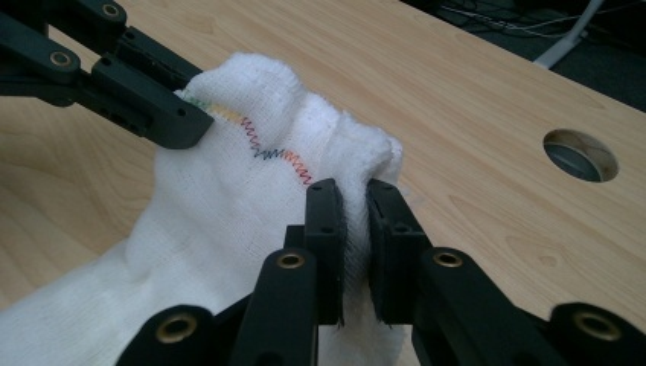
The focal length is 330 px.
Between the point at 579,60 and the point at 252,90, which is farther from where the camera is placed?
the point at 579,60

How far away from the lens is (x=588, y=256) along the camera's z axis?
18.7 centimetres

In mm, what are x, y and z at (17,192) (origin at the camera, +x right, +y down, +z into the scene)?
(-179, 6, 194)

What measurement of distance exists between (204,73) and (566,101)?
286mm

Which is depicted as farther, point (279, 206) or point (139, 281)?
point (139, 281)

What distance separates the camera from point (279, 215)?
105 mm

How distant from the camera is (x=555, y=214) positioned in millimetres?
203

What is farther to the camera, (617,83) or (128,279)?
(617,83)

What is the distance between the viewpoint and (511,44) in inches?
59.11

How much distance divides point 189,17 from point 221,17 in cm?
3.0

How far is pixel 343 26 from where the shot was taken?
0.317 metres

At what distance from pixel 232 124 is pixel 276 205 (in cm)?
3.0

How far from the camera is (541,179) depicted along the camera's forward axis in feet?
0.719

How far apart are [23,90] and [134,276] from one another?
0.084 m

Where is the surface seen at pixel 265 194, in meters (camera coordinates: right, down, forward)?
(-0.018, 0.004, 0.108)

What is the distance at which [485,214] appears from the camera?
0.200 metres

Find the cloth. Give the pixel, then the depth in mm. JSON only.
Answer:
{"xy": [229, 206], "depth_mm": 114}

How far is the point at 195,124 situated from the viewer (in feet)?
0.376
